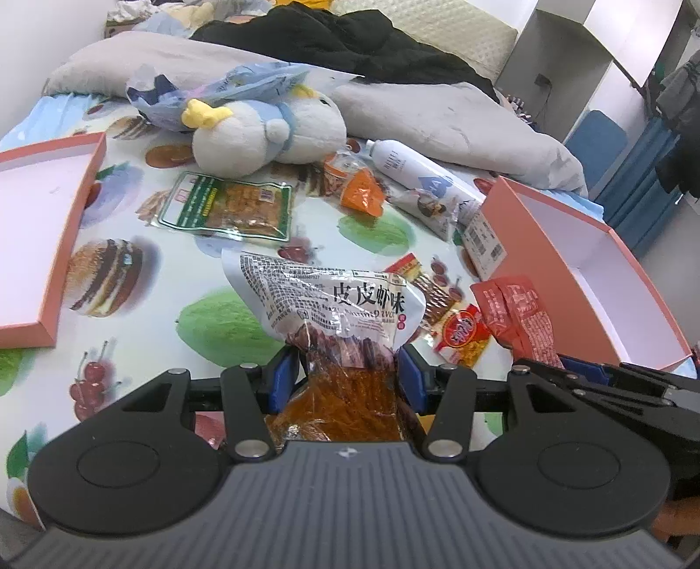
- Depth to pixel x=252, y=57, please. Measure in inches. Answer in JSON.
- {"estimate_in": 21.7}
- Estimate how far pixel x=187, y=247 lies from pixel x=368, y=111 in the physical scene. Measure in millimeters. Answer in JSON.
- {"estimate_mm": 408}
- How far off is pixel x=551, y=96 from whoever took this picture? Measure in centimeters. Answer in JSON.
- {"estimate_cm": 168.7}
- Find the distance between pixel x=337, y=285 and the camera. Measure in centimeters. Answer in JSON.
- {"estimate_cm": 16.1}
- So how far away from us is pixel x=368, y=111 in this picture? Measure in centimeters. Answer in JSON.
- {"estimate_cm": 53.7}
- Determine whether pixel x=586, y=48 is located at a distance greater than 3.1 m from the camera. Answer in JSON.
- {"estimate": false}
